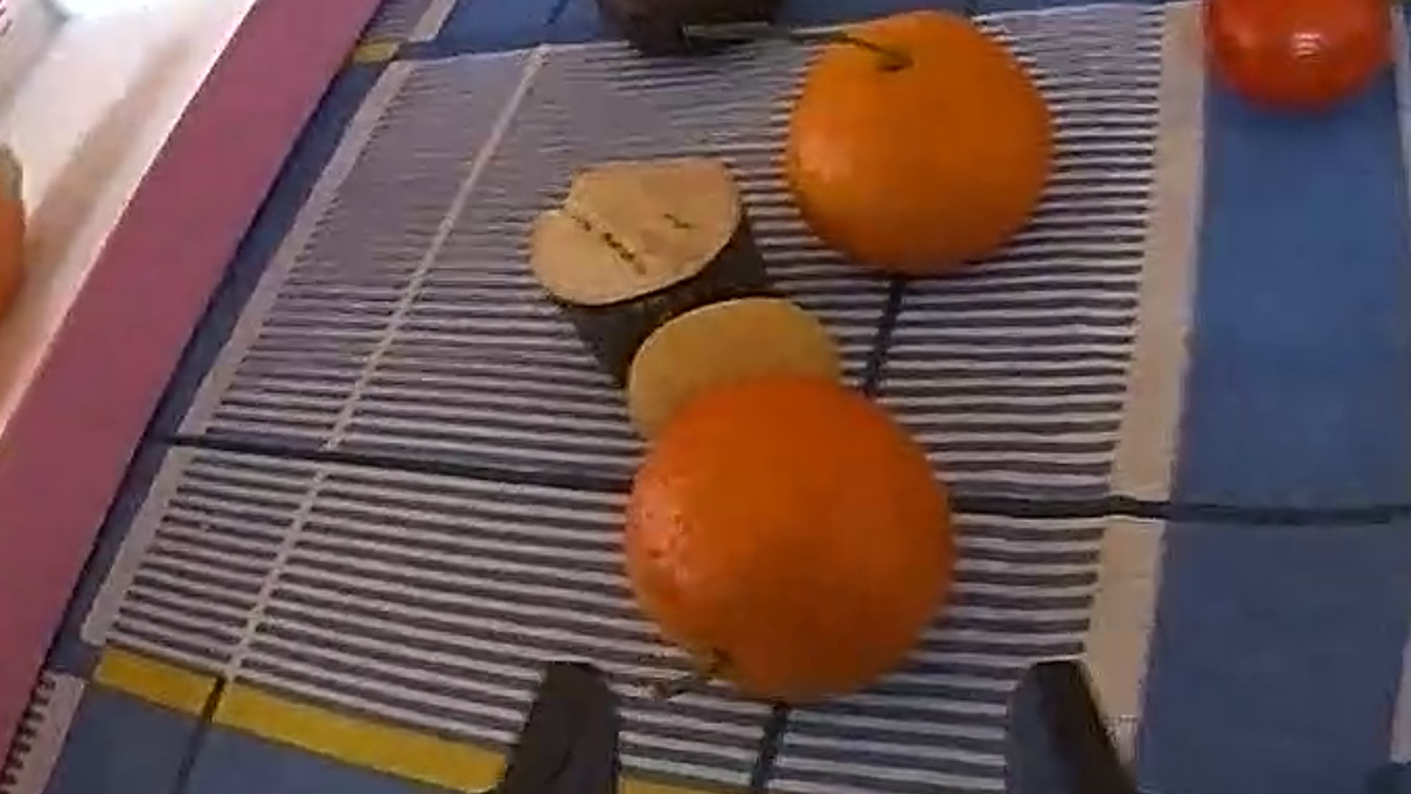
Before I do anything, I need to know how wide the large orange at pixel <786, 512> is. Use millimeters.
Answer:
37 millimeters
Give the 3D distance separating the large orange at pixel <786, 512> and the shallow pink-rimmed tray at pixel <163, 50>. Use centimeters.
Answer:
That's roughly 28.2 centimeters.
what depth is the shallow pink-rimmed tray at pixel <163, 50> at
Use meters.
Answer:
Its depth is about 0.326 meters.
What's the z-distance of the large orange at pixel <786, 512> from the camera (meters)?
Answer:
It's about 0.137 meters away.
